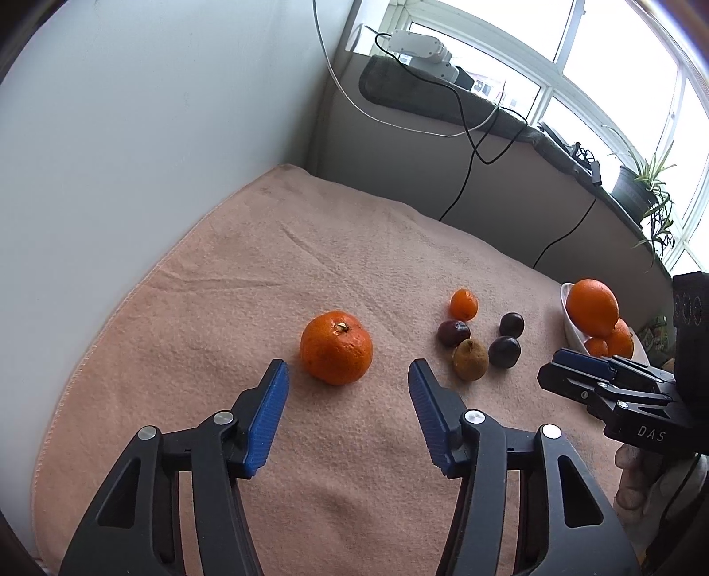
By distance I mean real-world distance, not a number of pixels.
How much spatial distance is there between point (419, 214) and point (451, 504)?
0.315m

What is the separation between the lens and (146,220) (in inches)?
5.07

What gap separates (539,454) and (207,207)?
10.18 inches

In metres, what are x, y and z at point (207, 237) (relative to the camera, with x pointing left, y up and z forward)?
(0.112, 0.045, 0.191)

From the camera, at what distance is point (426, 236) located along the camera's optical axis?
0.958ft

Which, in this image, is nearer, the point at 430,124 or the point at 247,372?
the point at 247,372

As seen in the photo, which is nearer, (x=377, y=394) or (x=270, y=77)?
(x=377, y=394)

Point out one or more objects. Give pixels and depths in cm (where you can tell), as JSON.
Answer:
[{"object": "mandarin", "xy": [336, 347], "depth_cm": 13.3}, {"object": "peach towel", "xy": [222, 288], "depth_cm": 16.8}, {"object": "grey wall", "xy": [133, 133]}]

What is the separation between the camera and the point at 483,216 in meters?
0.444

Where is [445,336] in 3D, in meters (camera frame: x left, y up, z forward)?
(-0.071, -0.031, 0.190)

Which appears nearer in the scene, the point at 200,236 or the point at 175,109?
the point at 175,109

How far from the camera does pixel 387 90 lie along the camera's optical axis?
13.42 inches

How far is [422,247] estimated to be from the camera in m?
0.276

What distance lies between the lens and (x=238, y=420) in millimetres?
75

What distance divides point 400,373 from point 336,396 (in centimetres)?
4.6

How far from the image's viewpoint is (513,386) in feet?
0.599

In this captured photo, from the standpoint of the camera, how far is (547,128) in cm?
54.2

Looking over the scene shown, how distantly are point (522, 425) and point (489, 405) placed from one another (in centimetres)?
3.5
